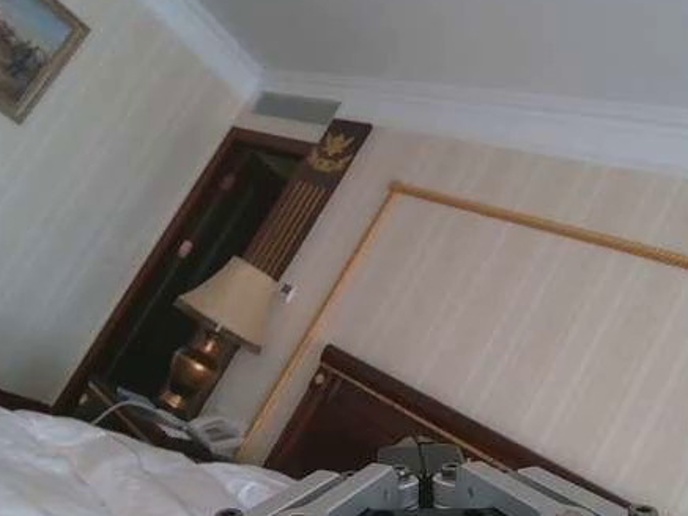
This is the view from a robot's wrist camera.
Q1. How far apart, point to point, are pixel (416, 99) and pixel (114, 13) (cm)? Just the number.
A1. 168

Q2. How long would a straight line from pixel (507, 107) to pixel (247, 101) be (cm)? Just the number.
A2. 190

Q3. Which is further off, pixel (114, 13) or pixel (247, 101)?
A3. pixel (247, 101)

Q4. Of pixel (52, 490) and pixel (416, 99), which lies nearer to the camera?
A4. pixel (52, 490)

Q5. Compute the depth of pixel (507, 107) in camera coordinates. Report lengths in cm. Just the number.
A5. 274

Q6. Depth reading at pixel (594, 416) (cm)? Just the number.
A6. 189

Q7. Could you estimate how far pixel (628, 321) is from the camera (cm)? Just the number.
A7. 198

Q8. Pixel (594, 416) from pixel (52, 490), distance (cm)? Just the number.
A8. 153

